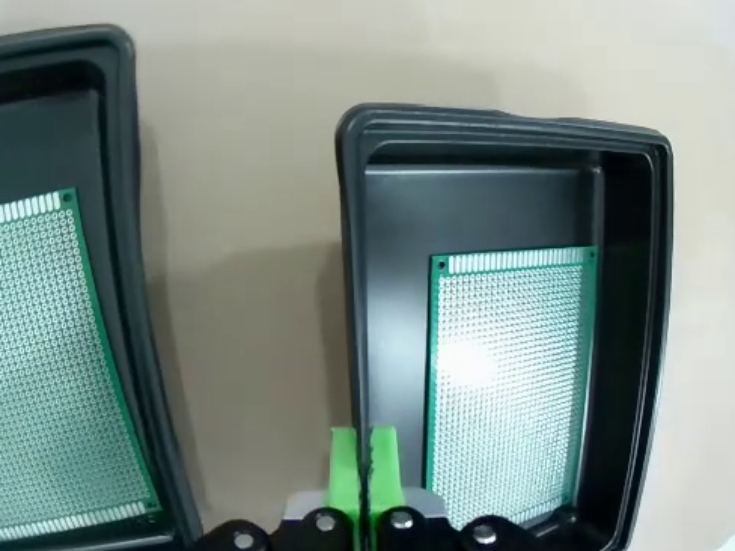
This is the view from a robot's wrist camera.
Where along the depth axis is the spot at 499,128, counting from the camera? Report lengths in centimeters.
13.2 centimeters

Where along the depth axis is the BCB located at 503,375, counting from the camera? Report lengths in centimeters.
17.8 centimeters

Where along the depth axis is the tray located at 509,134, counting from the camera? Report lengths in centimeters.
13.6 centimeters

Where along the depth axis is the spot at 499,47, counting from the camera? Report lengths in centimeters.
21.6 centimeters

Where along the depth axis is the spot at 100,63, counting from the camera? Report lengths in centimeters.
12.8 centimeters

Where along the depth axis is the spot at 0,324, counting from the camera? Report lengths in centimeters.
15.0 centimeters

